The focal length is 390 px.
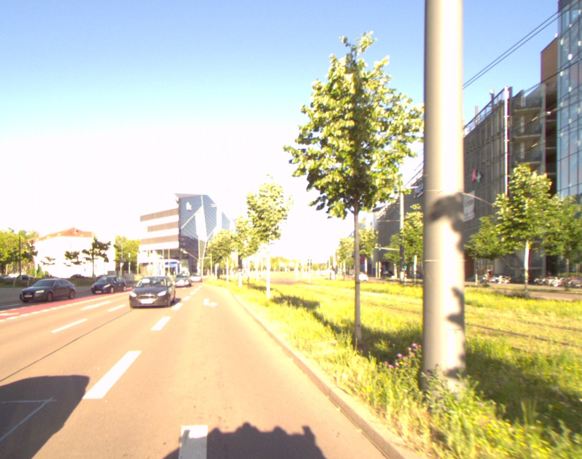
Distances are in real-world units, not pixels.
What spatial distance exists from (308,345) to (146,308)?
1213cm

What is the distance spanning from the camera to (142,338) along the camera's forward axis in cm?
923

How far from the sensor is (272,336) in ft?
29.8

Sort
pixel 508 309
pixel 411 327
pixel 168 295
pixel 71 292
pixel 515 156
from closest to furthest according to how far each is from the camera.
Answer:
1. pixel 411 327
2. pixel 168 295
3. pixel 508 309
4. pixel 71 292
5. pixel 515 156

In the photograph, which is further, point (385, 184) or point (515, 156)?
point (515, 156)

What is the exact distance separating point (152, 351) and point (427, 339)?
5779mm

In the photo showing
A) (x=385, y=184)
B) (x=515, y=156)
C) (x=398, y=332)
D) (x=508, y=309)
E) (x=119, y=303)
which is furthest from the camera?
(x=515, y=156)

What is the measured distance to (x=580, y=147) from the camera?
4532 cm

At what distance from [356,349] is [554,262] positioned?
5366 cm

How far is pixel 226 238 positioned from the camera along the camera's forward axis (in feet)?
136

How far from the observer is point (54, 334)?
9.70 meters

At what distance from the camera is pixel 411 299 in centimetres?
2322

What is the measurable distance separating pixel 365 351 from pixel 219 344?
3128mm

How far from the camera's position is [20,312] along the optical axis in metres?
15.4

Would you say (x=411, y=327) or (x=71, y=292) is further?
(x=71, y=292)

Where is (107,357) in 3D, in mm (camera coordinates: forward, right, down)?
(7082, -3693, 2555)

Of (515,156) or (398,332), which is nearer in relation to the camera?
(398,332)

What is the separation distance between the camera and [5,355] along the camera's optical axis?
7.08 metres

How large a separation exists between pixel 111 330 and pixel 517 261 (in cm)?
5284

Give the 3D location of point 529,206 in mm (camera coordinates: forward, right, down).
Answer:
(20947, 10407, -860)

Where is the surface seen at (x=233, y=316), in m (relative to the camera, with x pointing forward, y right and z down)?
(13.77, -2.17, 3.15)

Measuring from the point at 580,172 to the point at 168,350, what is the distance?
4805cm

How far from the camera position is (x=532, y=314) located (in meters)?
16.5
